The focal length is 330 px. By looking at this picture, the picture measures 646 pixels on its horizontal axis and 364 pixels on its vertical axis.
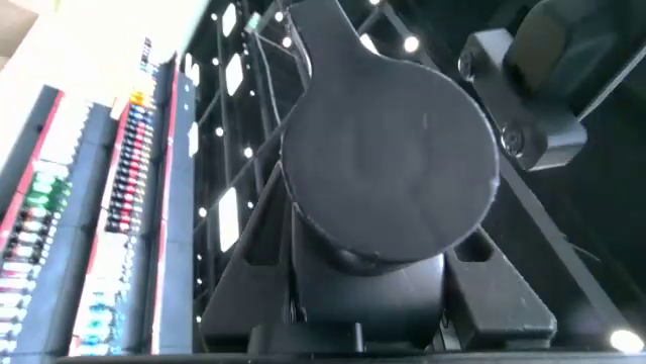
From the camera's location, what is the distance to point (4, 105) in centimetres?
55.8

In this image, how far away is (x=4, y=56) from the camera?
754mm

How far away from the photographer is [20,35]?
0.74 m

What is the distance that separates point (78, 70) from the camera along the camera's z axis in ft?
2.80

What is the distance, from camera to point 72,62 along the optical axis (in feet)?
2.74

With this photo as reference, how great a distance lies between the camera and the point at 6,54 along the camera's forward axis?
29.65 inches

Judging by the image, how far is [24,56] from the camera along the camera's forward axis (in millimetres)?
651
